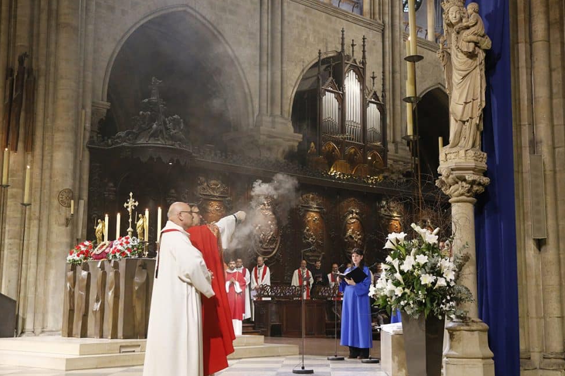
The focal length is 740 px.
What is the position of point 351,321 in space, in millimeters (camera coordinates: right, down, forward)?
(1005, 1941, 10749)

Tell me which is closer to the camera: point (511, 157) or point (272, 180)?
point (511, 157)

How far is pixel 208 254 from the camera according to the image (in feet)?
22.3

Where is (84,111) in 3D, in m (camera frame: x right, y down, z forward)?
(-4.02, -1.56, 15.06)

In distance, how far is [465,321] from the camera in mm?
6464

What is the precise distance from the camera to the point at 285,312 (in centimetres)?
1596

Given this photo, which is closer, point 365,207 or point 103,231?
point 103,231

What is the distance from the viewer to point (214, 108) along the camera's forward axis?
67.7 feet

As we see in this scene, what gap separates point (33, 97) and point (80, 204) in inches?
86.2

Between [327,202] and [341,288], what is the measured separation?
750 centimetres

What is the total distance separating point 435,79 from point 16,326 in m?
16.3

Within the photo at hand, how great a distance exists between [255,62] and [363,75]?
3630 millimetres

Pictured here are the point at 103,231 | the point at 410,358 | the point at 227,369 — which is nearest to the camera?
the point at 410,358

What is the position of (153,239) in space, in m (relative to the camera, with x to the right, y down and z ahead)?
(-2.71, 1.09, 15.53)

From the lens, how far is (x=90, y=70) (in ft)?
51.7

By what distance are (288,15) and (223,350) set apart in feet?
49.4

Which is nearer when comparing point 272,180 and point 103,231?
point 103,231

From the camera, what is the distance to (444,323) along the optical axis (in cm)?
623

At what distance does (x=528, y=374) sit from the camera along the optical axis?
6.70m

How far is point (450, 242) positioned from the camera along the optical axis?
7044 millimetres

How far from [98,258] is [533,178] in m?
6.35

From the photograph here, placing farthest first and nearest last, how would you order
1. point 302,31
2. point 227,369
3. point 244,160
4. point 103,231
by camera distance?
point 302,31 > point 244,160 > point 103,231 > point 227,369

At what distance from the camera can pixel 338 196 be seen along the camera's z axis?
19.8m
